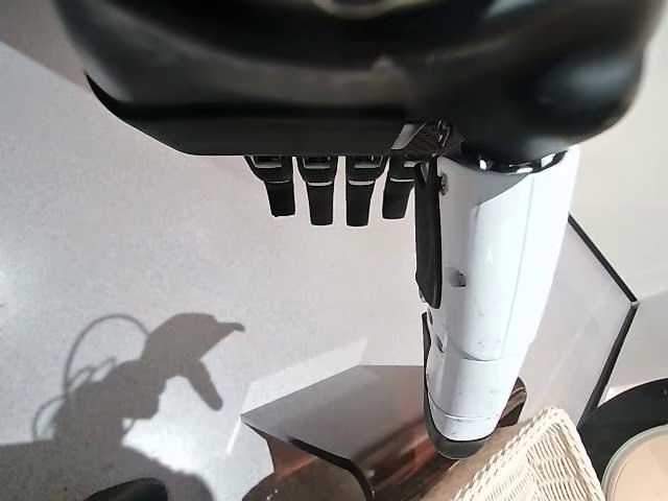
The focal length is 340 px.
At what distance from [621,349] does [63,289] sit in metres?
2.030

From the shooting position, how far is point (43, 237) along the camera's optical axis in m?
0.571

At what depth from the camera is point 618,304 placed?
1821 mm

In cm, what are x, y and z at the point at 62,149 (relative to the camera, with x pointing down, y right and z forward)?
(-18.7, -54.4, 65.0)

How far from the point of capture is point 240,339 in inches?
26.19

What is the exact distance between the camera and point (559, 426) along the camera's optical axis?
37.2cm

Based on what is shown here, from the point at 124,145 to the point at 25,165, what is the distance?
171 millimetres

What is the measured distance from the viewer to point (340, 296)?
2.753 ft

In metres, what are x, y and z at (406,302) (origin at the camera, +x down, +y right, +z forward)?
(0.157, 0.178, 0.946)

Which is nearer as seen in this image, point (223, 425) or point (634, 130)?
point (223, 425)

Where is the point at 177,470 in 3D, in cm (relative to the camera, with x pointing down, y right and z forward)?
(34.9, -25.8, 52.5)

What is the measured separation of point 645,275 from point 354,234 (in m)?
1.872

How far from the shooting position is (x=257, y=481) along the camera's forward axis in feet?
1.885

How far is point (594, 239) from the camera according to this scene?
74.96 inches

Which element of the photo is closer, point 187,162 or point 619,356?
point 187,162

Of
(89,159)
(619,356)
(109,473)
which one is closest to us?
(109,473)

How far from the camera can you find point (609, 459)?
0.495m

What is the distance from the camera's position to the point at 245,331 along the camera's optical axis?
0.678 m

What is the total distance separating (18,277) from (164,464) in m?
0.374

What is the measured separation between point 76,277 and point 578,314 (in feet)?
5.937

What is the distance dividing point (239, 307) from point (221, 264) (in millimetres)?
100

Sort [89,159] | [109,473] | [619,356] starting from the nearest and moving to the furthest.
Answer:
[109,473] < [89,159] < [619,356]
